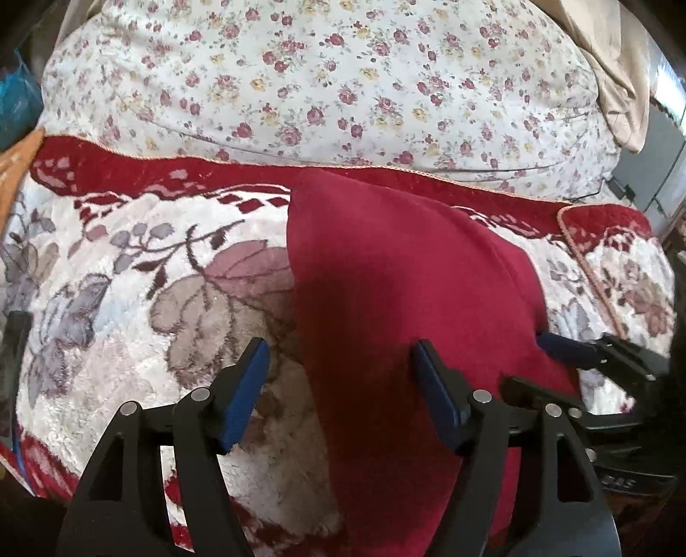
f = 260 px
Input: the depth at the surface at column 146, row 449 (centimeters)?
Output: It's roughly 5.1 centimeters from the lens.
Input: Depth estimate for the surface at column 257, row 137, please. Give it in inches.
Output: It's 13.8 inches away.
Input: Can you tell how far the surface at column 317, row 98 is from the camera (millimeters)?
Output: Estimated at 333 millimeters.
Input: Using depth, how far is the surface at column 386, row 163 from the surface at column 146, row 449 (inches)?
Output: It's about 17.6 inches.
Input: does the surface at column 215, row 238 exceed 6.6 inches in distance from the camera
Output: Yes.
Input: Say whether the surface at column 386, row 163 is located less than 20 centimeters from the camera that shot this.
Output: No.
